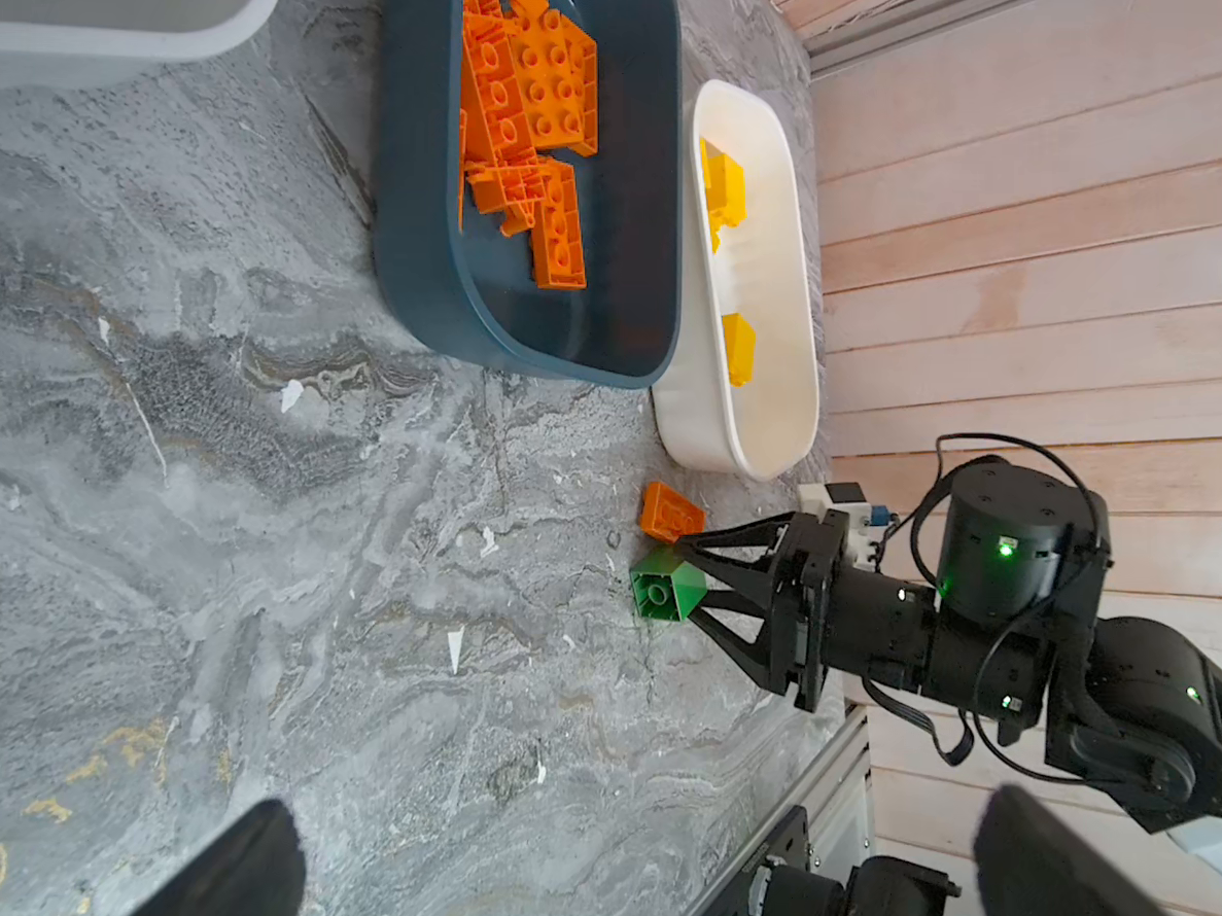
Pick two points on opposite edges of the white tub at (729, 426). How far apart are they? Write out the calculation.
True span ~ 25.9 cm
Edges: (725, 472), (777, 118)
Apparent span = sqrt((777 - 725)**2 + (472 - 118)**2) = 358 px
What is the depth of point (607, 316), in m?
0.401
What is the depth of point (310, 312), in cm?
27.6
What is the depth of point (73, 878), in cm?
20.6
